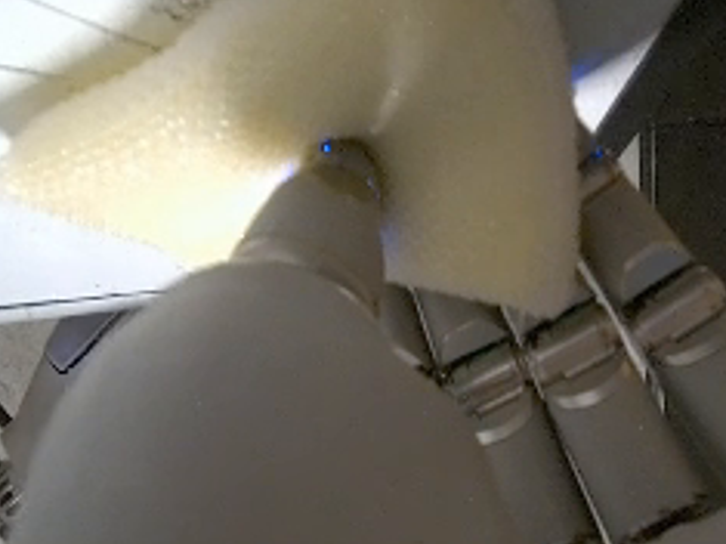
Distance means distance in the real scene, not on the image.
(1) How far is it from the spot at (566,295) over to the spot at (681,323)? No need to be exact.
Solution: 2 cm
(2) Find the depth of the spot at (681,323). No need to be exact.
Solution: 10 cm
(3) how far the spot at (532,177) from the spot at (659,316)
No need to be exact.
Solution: 3 cm
